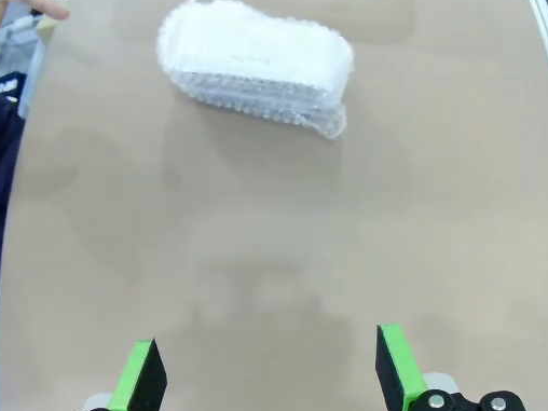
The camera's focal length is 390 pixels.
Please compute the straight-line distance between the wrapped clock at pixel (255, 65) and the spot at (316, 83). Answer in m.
The distance is about 0.047 meters.
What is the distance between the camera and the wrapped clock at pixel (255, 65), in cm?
Around 28.0 centimeters.
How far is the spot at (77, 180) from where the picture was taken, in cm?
I'd say 34.8 centimeters.
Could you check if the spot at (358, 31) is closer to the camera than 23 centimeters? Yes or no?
No
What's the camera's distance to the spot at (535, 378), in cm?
It's about 28.9 centimeters away.
